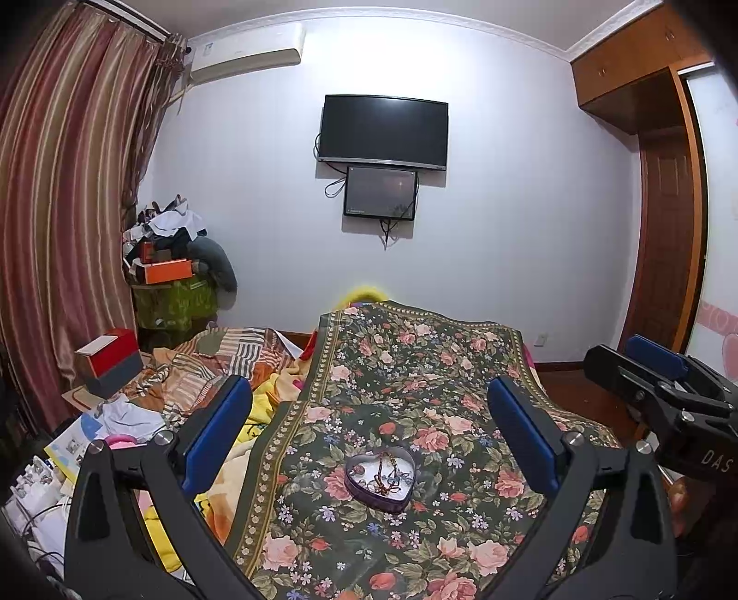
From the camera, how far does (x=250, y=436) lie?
1.571 feet

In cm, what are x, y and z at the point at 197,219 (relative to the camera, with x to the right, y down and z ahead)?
(-103.3, -46.4, 143.2)

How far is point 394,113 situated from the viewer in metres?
1.376

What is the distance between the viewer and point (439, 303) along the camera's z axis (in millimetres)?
1729

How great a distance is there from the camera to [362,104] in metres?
1.366

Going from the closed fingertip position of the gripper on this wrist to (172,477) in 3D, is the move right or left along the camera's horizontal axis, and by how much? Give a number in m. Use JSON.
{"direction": "left", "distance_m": 0.052}

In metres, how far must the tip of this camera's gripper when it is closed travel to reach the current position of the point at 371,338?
0.745

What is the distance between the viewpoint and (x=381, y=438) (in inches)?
17.00

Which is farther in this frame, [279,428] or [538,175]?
[538,175]

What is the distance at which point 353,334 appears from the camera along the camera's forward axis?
852 millimetres

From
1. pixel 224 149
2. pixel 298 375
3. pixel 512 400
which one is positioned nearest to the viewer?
pixel 512 400

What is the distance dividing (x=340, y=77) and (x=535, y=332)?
7.059ft

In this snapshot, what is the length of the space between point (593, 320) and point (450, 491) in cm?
214.7

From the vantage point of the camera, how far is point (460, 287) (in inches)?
66.73

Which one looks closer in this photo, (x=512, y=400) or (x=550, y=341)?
(x=512, y=400)

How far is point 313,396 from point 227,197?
1.499 metres

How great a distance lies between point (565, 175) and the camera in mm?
1463

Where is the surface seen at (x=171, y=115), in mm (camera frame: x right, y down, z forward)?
(-1503, -1378, 1410)

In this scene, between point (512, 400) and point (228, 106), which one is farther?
point (228, 106)

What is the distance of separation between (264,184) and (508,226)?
5.023 feet

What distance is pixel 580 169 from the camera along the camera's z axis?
4.725ft

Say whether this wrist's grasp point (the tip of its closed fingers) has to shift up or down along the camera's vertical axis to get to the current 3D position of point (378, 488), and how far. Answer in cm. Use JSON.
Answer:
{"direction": "down", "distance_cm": 22.1}

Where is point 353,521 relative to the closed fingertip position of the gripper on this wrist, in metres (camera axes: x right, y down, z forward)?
(-0.021, 0.249, 0.146)

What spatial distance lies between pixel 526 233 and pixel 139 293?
2.403 meters

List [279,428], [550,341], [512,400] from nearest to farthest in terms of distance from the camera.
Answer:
[512,400] → [279,428] → [550,341]

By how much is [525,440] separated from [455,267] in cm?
166.5

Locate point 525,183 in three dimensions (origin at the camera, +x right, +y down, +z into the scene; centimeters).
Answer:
(98.9, -72.5, 150.2)
